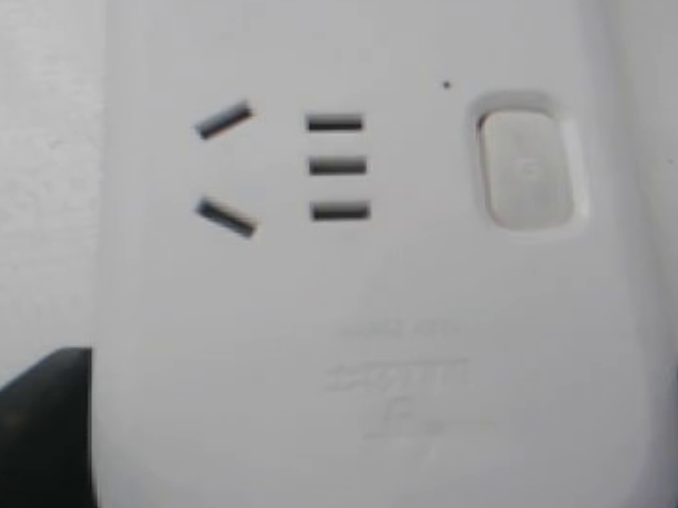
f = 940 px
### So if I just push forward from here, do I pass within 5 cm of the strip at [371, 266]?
Yes

